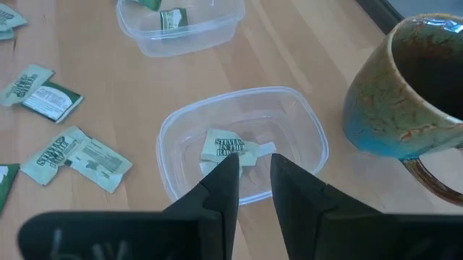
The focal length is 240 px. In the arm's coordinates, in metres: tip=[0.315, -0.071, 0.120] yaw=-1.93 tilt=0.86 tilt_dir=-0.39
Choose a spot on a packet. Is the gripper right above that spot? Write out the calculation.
Packet: pixel (229, 147)
Going straight down, the gripper lands at: (238, 214)
Gap right in the picture ~ -0.009 m
Gap up in the picture ~ 0.063 m
Picture right, in the arm's axes = (cos(yaw), sin(yaw)) = (cos(-1.93), sin(-1.93)) = (-0.352, -0.936)
Picture up, in the arm's axes = (-sin(yaw), cos(yaw)) = (0.936, -0.352)
Move = gap right * picture right + gap up * picture up = -0.009 * (-0.352, -0.936) + 0.063 * (0.936, -0.352) = (0.062, -0.014) m
Target = tip + move = (0.315, -0.071) + (0.062, -0.014) = (0.377, -0.085) m
Distance to move = sqrt(0.062**2 + (-0.014)**2) = 0.064 m
Lined up (within 0.02 m)? 0.064 >= 0.02, so no
